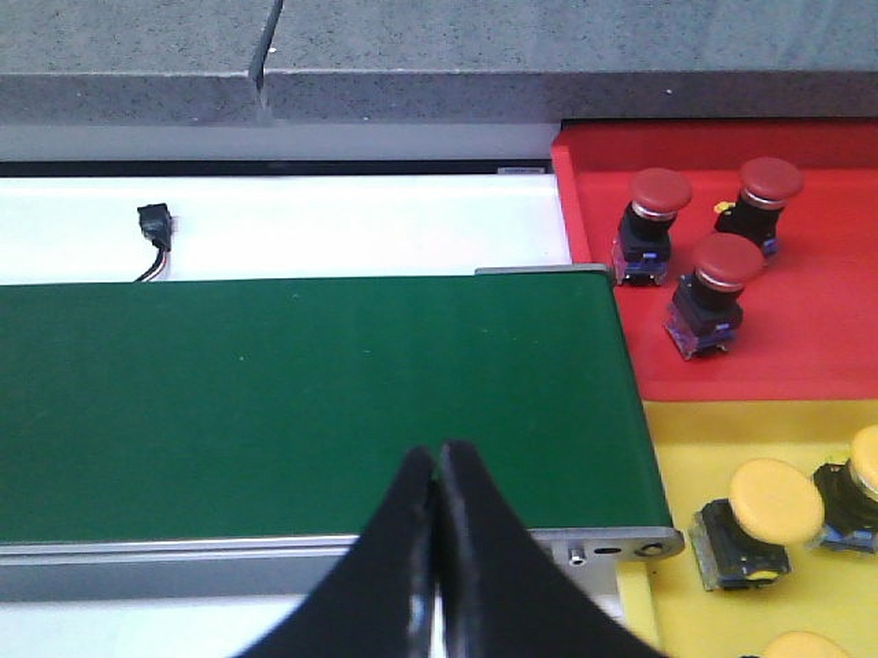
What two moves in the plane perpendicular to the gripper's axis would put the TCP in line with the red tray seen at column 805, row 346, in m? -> The sideways and vertical offset from the gripper's axis to the red tray seen at column 805, row 346 is 0.228 meters right and 0.098 meters down.
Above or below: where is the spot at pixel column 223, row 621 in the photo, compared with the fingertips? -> In the photo, the spot at pixel column 223, row 621 is below the fingertips.
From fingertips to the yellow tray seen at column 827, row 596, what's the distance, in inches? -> The fingertips are 12.0 inches from the yellow tray seen at column 827, row 596.
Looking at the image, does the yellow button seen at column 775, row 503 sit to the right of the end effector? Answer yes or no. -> yes
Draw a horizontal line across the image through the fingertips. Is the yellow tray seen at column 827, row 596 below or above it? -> The yellow tray seen at column 827, row 596 appears below the fingertips in the image.
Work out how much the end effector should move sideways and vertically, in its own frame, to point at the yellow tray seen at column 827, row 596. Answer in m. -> To line the gripper up with the yellow tray seen at column 827, row 596 in its own frame, it should move 0.187 meters right and 0.175 meters down.
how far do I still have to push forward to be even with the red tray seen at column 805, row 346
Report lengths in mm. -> Around 297 millimeters to go.
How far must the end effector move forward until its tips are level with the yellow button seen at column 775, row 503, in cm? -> Roughly 14.1 centimeters ahead of the tips.
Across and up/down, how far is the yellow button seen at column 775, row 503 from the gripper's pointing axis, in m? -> In the gripper's frame, pointing the fingers straight at the yellow button seen at column 775, row 503 calls for a shift of 0.138 meters right and 0.103 meters down.
